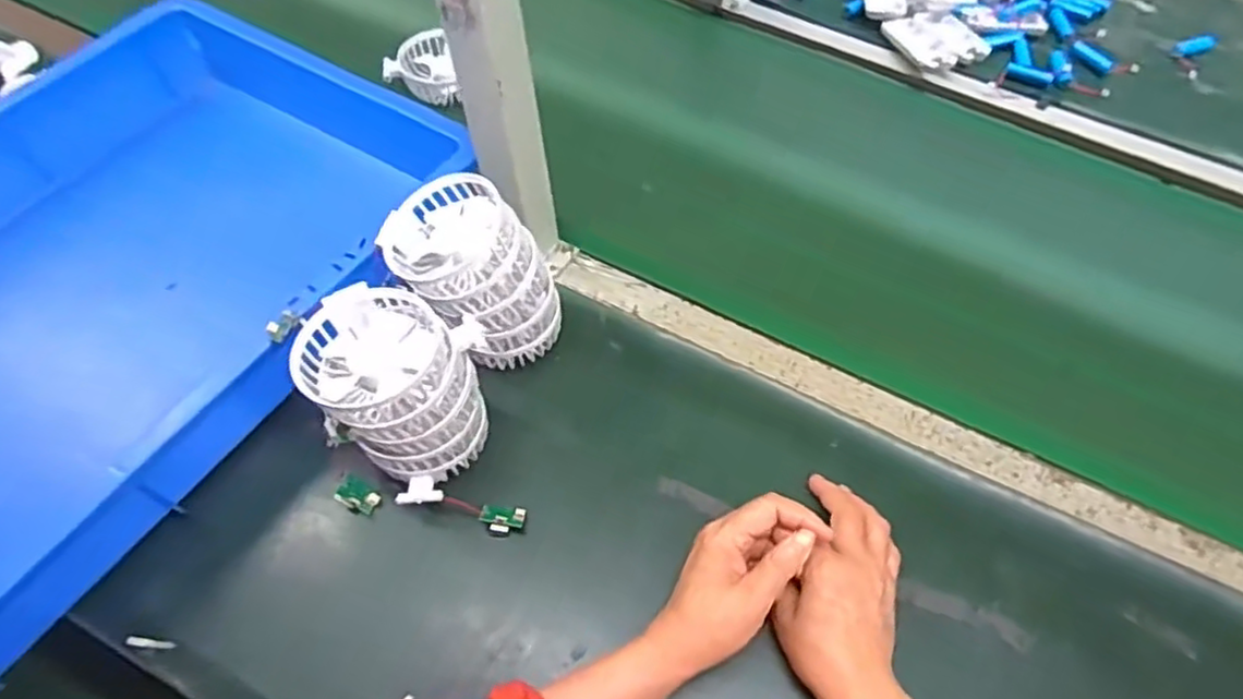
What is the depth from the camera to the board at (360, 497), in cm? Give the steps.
Opposite edges: (338, 484), (377, 508)
Actual size across the line of sight: about 3.4 cm
Size in pixels = sqrt((377 - 338)^2 + (508 - 484)^2) = 46 px
Focal length: about 720 px
Distance from the camera = focal length * actual size / size in pixels = 720 * 3.4 / 46 = 53.2 cm
